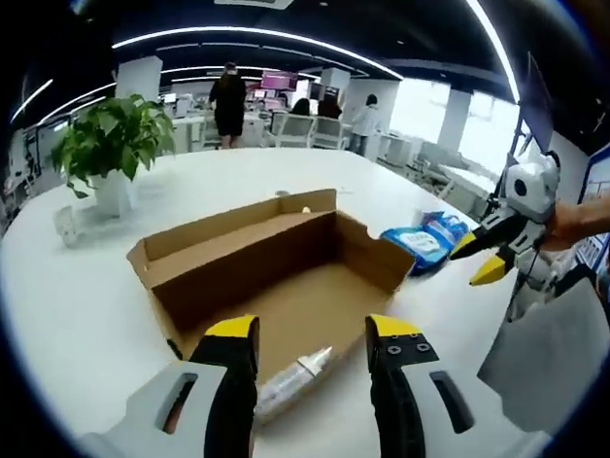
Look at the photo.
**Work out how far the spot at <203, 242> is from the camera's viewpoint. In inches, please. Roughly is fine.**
13in

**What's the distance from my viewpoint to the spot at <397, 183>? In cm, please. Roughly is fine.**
84cm

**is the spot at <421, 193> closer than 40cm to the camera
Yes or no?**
No

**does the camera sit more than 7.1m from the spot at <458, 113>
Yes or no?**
No

